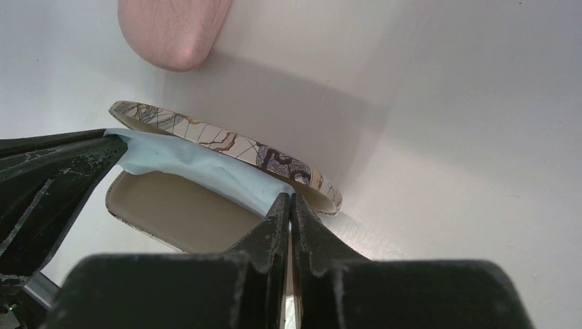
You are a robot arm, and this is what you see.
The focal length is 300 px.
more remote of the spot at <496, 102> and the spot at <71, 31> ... spot at <71, 31>
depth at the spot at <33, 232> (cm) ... 14.6
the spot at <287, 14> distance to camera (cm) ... 18.1
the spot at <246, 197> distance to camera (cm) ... 17.0
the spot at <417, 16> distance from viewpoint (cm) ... 15.7
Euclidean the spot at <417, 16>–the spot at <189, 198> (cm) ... 18.6
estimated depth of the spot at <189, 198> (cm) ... 21.4
